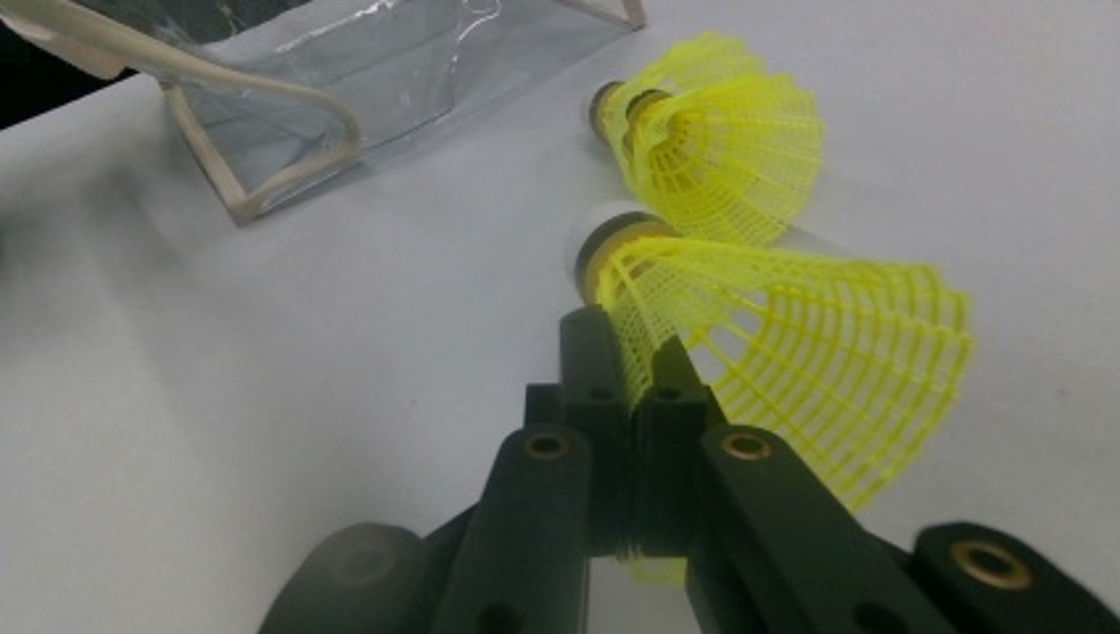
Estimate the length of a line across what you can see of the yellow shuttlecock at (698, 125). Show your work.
Real span: about 7.7 cm
Opposite edges: (637, 76), (800, 207)
Apparent span = sqrt((800 - 637)^2 + (207 - 76)^2) = 209 px
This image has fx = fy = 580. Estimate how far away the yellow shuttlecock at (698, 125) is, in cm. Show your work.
Depth = focal length * real span / apparent span = 580 * 7.7 / 209 = 21.4 cm
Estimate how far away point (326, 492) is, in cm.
17.0
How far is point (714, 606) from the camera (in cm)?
6.6
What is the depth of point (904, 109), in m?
0.239
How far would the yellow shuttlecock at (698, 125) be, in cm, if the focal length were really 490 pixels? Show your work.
Depth = focal length * real span / apparent span = 490 * 7.7 / 209 = 18.1 cm
